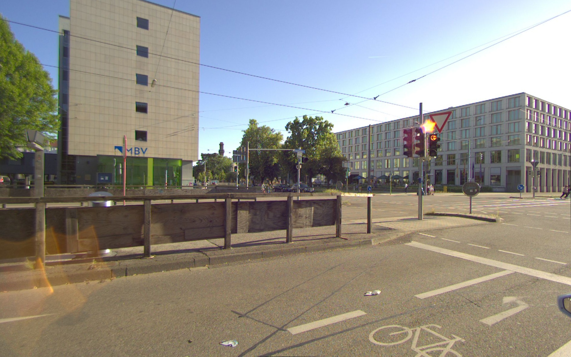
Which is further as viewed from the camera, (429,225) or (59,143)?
(59,143)

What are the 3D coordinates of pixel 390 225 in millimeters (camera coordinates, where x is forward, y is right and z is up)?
(9383, 3303, -1390)

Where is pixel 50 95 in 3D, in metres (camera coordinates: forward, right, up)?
(28.14, -22.81, 7.89)

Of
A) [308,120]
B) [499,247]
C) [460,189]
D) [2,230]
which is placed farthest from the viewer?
[308,120]

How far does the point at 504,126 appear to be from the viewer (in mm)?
72779

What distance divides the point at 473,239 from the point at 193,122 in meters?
36.9

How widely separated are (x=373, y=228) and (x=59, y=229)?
287 inches

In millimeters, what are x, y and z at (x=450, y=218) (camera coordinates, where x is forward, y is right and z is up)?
(11178, 6199, -1387)

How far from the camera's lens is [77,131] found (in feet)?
107

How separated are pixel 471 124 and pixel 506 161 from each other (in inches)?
516

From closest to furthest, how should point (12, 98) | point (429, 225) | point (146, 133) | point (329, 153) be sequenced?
point (429, 225), point (12, 98), point (146, 133), point (329, 153)

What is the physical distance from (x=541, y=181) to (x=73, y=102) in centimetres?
9955

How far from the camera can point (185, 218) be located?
5399 millimetres

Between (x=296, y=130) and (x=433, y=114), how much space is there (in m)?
56.6

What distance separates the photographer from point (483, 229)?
356 inches

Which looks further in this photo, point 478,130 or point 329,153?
point 478,130

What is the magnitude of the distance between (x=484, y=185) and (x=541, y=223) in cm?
6895

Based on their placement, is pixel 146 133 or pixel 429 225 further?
pixel 146 133

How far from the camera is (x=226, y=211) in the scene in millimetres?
5738

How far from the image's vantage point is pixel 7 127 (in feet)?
81.2

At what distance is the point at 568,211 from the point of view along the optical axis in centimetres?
1509

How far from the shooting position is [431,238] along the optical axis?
7.67 meters

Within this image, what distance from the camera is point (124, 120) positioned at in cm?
3484
